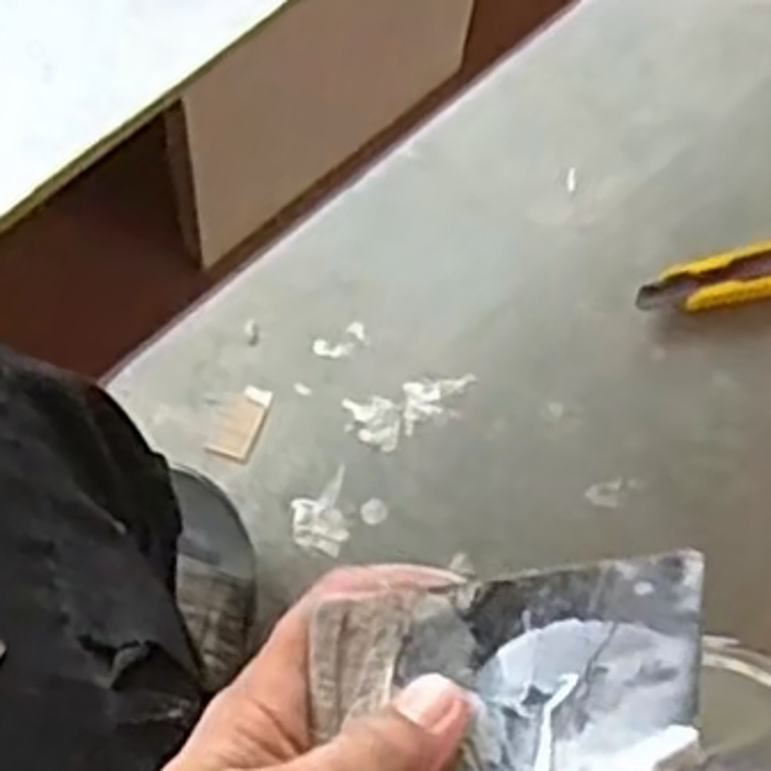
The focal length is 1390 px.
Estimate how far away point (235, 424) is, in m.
0.93
